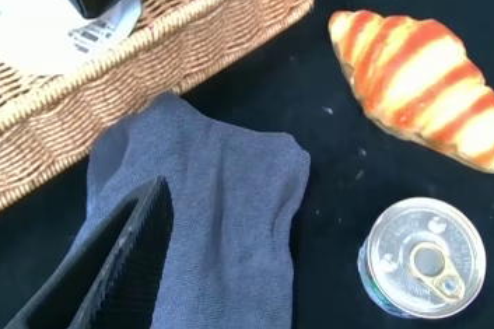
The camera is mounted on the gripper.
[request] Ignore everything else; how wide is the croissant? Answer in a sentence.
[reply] It measures about 7.2 centimeters.
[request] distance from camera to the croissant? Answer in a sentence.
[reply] I'd say 28.1 centimeters.
